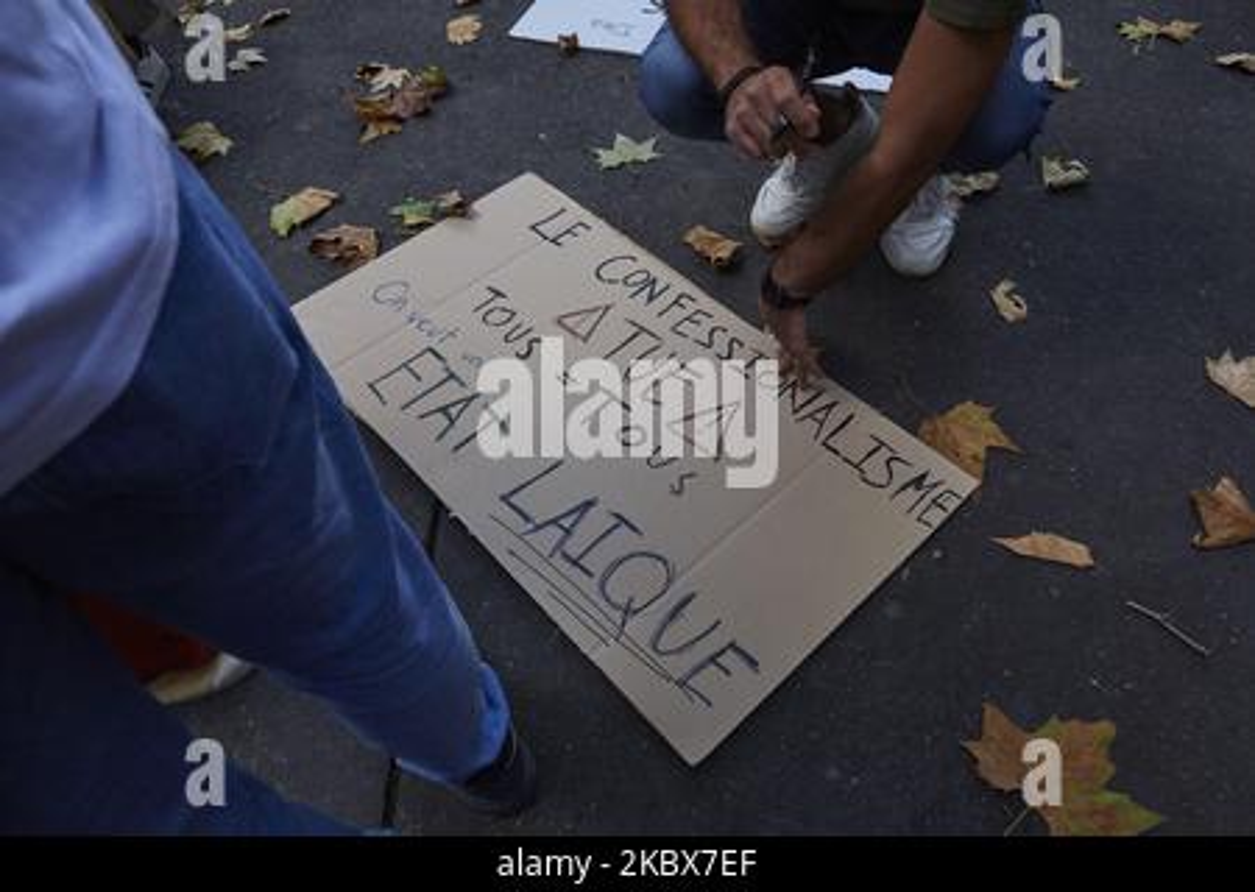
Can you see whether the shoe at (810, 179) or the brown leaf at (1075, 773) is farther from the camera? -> shoe
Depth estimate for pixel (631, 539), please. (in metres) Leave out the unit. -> 1.48
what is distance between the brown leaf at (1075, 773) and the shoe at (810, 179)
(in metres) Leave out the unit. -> 0.73
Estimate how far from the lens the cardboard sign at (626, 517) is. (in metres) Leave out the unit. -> 1.50
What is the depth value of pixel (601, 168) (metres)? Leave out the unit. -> 1.97
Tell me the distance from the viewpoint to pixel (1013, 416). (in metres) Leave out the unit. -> 1.60
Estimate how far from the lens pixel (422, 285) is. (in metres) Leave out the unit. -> 1.77
